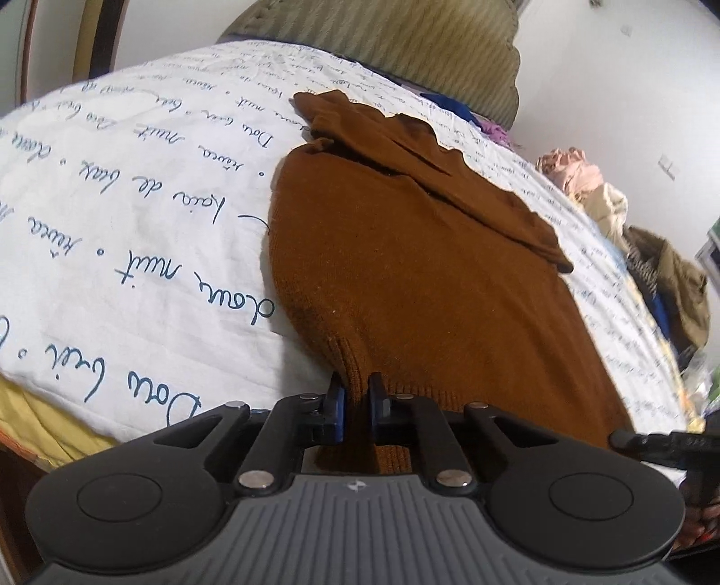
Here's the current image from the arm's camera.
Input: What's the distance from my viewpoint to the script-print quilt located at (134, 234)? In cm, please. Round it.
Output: Approximately 16 cm.
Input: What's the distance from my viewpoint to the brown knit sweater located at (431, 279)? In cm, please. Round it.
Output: Approximately 25 cm.
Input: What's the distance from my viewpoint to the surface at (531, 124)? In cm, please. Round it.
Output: Approximately 203 cm.
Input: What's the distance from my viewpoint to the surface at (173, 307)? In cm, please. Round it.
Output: Approximately 15 cm.
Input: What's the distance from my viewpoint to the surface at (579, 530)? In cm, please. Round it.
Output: Approximately 4 cm.
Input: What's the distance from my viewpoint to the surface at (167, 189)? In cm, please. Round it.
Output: Approximately 19 cm.
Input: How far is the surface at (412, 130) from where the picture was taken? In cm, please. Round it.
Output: Approximately 49 cm.
